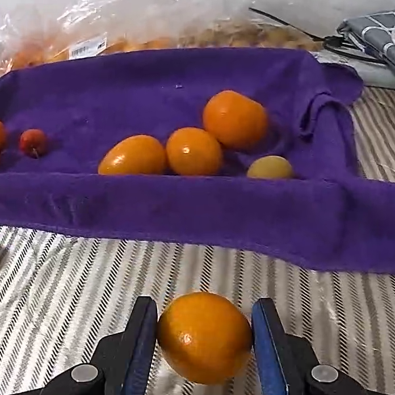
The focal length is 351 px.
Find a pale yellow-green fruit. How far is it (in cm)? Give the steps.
Position in the image: (270, 168)
Edges: (249, 167), (291, 167)
Size in pixels = 291 − 249 = 42 px
Real size ≈ 2.3 cm
Distance = focal length × real size / size in pixels = 351 × 2.3 / 42 = 19.2 cm
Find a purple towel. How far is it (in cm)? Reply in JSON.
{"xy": [152, 212], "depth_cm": 17.6}
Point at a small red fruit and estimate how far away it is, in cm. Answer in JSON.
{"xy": [33, 142], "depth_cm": 24.6}
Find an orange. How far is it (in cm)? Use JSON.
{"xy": [205, 337], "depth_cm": 10.4}
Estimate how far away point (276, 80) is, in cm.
28.2
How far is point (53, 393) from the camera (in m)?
0.068
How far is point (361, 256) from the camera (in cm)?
15.9
